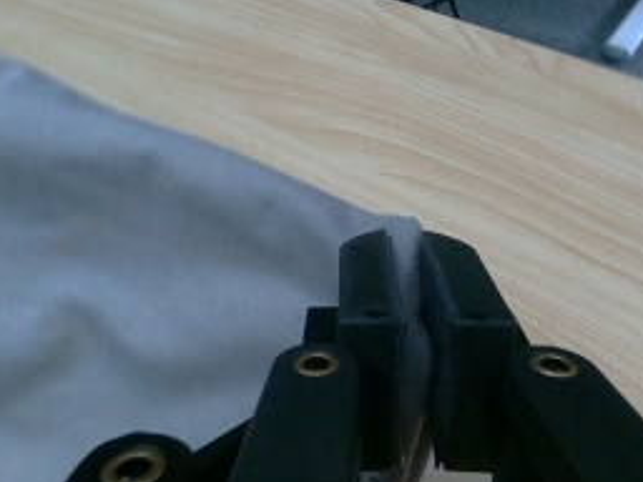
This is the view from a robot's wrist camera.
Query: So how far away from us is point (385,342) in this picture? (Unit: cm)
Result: 7.6 centimetres
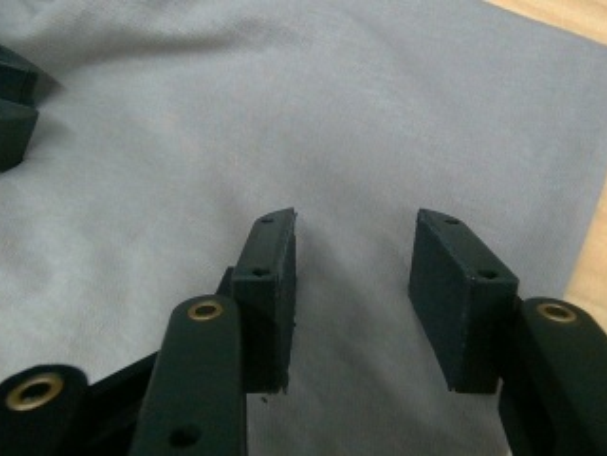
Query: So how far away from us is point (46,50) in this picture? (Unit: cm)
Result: 15.0 centimetres
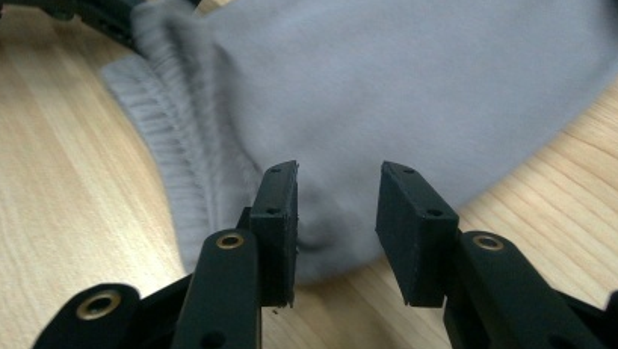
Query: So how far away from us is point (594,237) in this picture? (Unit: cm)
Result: 12.1 centimetres
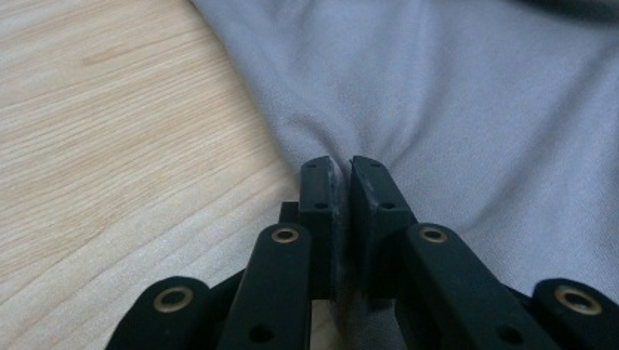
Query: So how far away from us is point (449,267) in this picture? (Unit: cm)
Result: 6.1 centimetres
